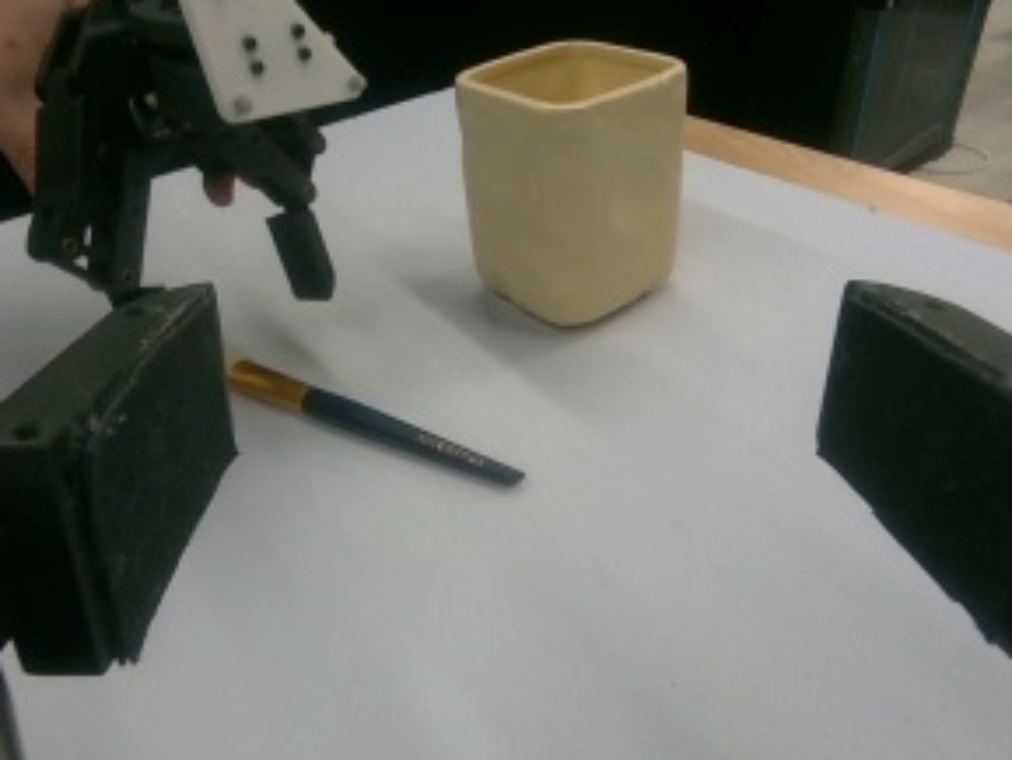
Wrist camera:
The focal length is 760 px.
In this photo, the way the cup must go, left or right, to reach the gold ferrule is left.
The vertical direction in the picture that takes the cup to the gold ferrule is down.
